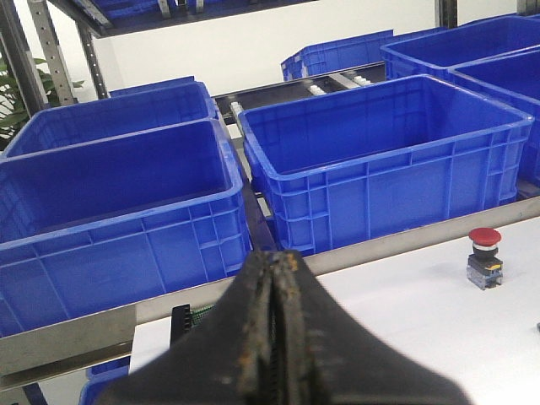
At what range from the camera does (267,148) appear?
2.866ft

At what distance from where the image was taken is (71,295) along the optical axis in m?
0.59

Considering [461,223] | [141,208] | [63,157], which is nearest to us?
[461,223]

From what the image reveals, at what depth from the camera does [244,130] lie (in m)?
0.75

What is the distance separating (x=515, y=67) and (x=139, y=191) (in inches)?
34.28

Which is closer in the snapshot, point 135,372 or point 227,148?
point 135,372

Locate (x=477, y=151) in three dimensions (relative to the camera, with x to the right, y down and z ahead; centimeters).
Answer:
(31.4, -4.9, 63.3)

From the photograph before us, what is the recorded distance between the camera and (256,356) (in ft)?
0.24

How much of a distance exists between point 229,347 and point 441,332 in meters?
0.51

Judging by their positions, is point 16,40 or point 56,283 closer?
point 56,283

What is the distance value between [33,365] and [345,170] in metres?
0.54

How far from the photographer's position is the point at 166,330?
0.60m

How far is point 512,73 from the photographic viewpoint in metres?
0.94

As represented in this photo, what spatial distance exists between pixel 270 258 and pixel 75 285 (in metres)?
0.55

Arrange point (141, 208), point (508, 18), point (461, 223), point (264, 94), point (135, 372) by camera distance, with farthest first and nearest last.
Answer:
point (264, 94)
point (508, 18)
point (141, 208)
point (461, 223)
point (135, 372)

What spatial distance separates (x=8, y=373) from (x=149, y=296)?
234 mm

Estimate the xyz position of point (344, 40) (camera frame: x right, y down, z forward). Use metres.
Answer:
(0.324, -0.630, 1.824)

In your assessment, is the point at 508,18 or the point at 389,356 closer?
the point at 389,356

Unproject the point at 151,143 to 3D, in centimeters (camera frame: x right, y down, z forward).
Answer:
(-23.6, -7.9, 81.9)

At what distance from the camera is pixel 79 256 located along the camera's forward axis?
561 millimetres

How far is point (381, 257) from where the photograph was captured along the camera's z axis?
0.68 metres

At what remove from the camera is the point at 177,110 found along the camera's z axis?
1096 mm

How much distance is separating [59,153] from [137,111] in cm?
32.0
